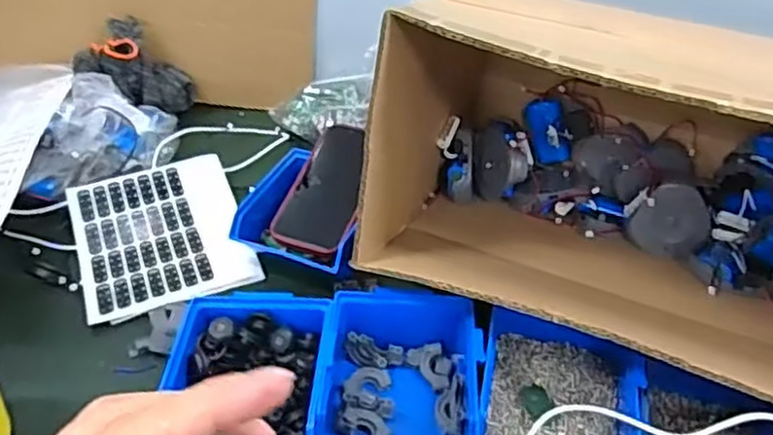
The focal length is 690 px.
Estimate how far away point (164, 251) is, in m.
0.70
